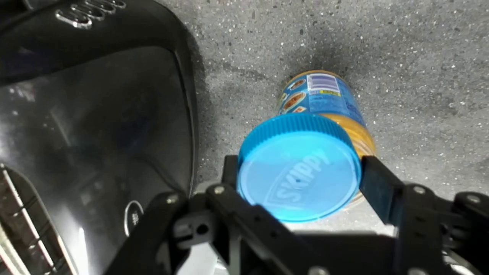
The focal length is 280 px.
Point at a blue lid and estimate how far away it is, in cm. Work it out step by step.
Position in the image: (299, 176)
Opposite edges: (299, 113), (299, 222)
Apparent size = 222 - 113 = 109 px
Actual size ~ 6.7 cm
Depth = focal length * actual size / apparent size = 280 * 6.7 / 109 = 17.2 cm
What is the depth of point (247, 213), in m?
0.10
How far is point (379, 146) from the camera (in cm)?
31.3
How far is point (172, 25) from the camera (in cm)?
24.3
